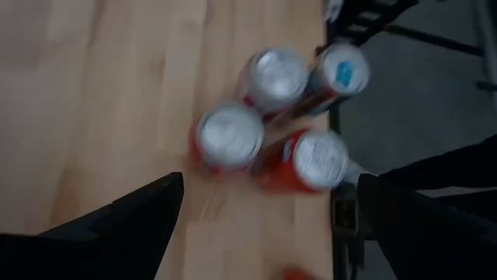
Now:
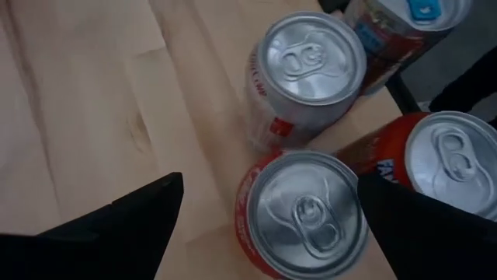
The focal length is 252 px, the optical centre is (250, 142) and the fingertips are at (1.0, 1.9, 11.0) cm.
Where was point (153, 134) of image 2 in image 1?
[166, 77]
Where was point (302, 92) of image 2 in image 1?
[267, 86]
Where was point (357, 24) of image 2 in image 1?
[313, 70]
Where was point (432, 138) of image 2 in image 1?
[315, 142]
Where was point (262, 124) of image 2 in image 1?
[239, 96]
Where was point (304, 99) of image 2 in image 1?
[266, 90]
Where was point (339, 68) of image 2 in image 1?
[292, 84]
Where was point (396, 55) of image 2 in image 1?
[323, 97]
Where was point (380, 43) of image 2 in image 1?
[317, 86]
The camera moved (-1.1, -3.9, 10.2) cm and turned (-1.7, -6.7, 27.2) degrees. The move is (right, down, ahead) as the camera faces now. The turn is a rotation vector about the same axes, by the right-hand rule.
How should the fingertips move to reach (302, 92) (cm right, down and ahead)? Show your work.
Same point in image 1: (267, 86)
Lens distortion: small
Without the rotation = (267, 86) rotated by (1.7, 6.7, -27.2) degrees = (266, 69)
Shift in x = 266 - 302 = -36 px
Pixels from centre = 266 - 250 = 16 px
Depth = (focal length * move right - pixels from centre * move ahead) / shift = (252 * (-1.1) - 16 * 10.2) / (-36) = (-277.2 - 163.2) / (-36) = -440.4 / (-36) = 12.2 cm
Right of the camera = (x - centre x) * depth / focal length = (302 - 250) * 12.2 / 252 = 2.5 cm
Down from the camera = (y - centre y) * depth / focal length = (92 - 142) * 12.2 / 252 = -2.4 cm
From the fingertips = (right, down, depth) - fingertips = (2.5, -2.4, 12.2) - (1.0, 1.9, 11.0) = (1.5, -4.3, 1.2) cm
Would the fingertips close on that exact spot? no
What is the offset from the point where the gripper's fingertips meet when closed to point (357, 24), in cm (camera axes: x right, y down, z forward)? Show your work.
Same point in image 1: (313, 70)
Lens distortion: small
Without the rotation = (313, 70) rotated by (1.7, 6.7, -27.2) degrees = (301, 31)
Shift in x = 301 - 357 = -56 px
Pixels from centre = 301 - 250 = 51 px
Depth = (focal length * move right - pixels from centre * move ahead) / shift = (252 * (-1.1) - 51 * 10.2) / (-56) = (-277.2 - 520.2) / (-56) = -797.4 / (-56) = 14.2 cm
Right of the camera = (x - centre x) * depth / focal length = (357 - 250) * 14.2 / 252 = 6.0 cm
Down from the camera = (y - centre y) * depth / focal length = (24 - 142) * 14.2 / 252 = -6.6 cm
From the fingertips = (right, down, depth) - fingertips = (6.0, -6.6, 14.2) - (1.0, 1.9, 11.0) = (5.0, -8.5, 3.2) cm
Would the fingertips close on that exact spot? no
